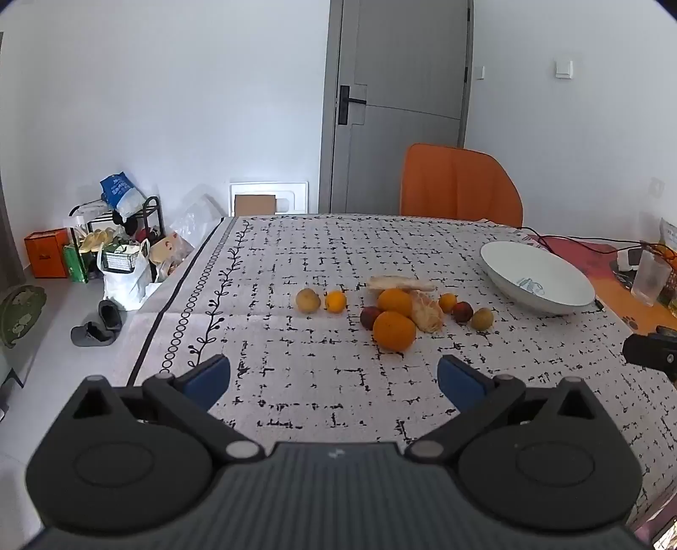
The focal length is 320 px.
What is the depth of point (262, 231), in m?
0.55
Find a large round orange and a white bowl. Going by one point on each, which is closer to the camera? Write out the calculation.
Large round orange: at (393, 331), depth ≈ 29.3 cm
White bowl: at (527, 273), depth ≈ 45.9 cm
Compare the depths: 29.3 < 45.9
Answer: large round orange
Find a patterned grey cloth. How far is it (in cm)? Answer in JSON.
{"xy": [309, 379], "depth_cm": 26.4}
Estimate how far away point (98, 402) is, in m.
0.07
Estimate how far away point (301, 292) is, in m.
0.35
